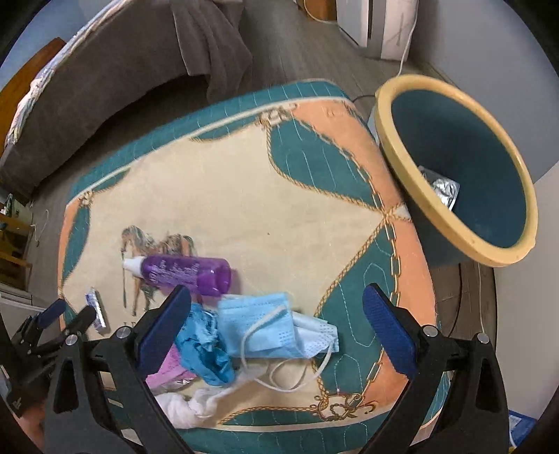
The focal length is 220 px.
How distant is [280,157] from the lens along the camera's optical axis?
0.207 meters

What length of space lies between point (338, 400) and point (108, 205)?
35.3cm

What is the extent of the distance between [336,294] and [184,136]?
0.822 ft

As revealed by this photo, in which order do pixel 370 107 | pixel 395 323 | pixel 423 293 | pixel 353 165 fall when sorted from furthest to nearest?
pixel 370 107
pixel 353 165
pixel 423 293
pixel 395 323

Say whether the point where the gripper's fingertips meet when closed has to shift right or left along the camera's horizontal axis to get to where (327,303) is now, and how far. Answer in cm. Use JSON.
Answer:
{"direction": "right", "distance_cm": 3.8}

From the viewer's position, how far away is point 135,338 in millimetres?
61

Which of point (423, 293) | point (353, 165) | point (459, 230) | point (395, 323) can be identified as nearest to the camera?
point (395, 323)

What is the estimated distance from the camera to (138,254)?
0.207 meters

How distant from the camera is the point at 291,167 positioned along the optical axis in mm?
201

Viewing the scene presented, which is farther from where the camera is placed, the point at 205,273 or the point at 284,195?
the point at 284,195

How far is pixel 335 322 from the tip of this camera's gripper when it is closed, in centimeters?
5.9

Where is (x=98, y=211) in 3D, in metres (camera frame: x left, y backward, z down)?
(0.268, -0.240, -0.027)

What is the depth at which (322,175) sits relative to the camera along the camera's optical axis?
191 mm

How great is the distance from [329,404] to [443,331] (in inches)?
14.15

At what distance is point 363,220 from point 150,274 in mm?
192

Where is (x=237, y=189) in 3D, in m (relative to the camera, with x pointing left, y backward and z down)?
(0.038, -0.207, -0.039)

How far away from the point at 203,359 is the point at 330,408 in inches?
4.18

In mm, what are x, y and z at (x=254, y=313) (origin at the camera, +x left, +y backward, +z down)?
(15, -138, 58)

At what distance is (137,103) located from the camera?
74.9 cm

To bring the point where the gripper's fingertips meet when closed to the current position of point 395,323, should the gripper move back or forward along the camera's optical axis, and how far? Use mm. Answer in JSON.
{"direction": "back", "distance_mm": 57}

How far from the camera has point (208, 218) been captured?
204 mm

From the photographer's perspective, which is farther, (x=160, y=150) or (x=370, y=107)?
(x=370, y=107)

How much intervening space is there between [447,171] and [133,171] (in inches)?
20.73

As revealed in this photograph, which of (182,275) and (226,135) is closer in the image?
(182,275)

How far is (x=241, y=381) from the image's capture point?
0.132m

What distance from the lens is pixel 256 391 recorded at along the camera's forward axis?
141 millimetres

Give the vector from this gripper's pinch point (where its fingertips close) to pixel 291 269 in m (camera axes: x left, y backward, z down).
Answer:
(-0.011, -0.043, -0.004)
